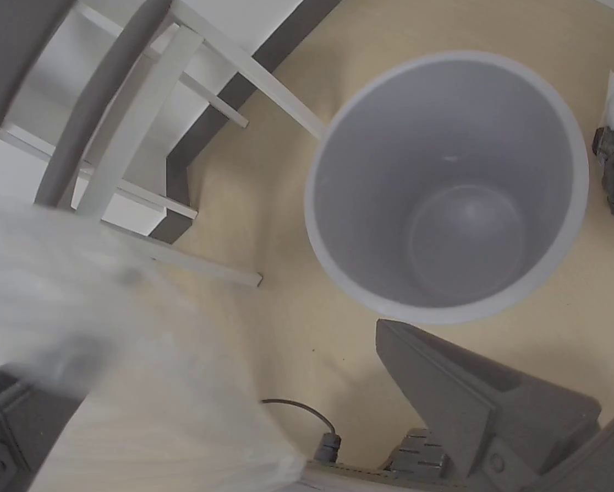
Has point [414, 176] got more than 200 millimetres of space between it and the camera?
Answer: Yes
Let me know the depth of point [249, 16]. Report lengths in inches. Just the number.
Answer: 25
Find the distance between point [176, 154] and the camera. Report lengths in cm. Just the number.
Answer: 92
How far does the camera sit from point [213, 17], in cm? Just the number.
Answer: 60
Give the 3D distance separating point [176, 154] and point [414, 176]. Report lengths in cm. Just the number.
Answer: 86
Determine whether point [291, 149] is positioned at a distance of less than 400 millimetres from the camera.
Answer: No
